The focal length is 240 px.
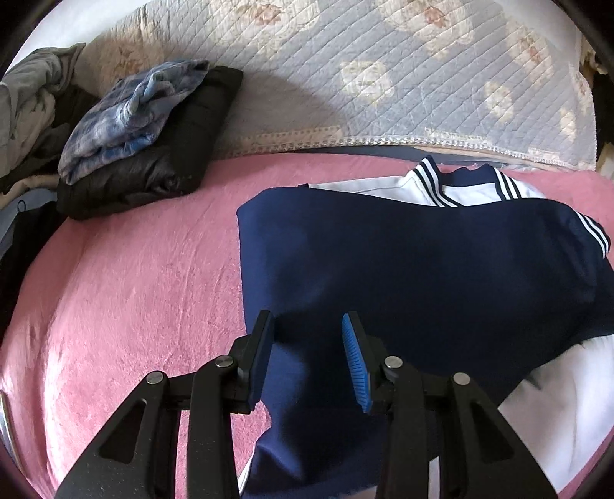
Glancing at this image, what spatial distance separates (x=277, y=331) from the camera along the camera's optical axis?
0.439 feet

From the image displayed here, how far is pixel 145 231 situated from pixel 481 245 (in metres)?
0.353

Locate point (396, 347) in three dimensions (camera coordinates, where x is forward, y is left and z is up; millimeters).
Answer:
(136, -58, -59)

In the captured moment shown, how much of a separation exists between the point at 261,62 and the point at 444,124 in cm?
32.5

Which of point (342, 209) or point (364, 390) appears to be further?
point (342, 209)

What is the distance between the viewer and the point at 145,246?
20.4cm

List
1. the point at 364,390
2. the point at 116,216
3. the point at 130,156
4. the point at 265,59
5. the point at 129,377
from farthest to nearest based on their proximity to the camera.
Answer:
the point at 265,59, the point at 116,216, the point at 130,156, the point at 129,377, the point at 364,390

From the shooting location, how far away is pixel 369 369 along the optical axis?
76 millimetres

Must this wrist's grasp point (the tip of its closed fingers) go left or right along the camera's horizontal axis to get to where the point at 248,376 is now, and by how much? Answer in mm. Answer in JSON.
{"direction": "left", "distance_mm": 20}

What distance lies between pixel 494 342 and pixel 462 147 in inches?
13.04

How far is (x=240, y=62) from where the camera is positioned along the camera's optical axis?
28.5 centimetres

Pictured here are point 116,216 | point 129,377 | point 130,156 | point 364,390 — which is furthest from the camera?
point 116,216

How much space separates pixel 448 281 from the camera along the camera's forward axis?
0.165m

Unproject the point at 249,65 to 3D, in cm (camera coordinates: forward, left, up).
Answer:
(28.9, 9.4, 31.6)

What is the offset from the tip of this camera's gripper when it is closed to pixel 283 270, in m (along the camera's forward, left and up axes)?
(0.024, 0.014, 0.026)

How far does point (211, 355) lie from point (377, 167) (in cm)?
27.8

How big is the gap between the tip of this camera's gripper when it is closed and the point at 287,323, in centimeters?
1.3

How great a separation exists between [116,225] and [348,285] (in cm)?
28.5

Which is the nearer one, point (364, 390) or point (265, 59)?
point (364, 390)

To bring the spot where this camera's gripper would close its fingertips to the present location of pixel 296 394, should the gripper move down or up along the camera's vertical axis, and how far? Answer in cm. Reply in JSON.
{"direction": "down", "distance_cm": 4.1}

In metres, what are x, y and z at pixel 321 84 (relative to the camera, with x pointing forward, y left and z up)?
(0.304, -0.025, 0.274)

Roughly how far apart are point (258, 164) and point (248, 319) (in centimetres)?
21.4

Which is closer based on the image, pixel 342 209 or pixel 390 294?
pixel 390 294

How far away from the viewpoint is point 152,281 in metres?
0.180

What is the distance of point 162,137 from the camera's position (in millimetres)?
204

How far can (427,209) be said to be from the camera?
214mm

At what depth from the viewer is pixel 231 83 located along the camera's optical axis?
0.282 metres
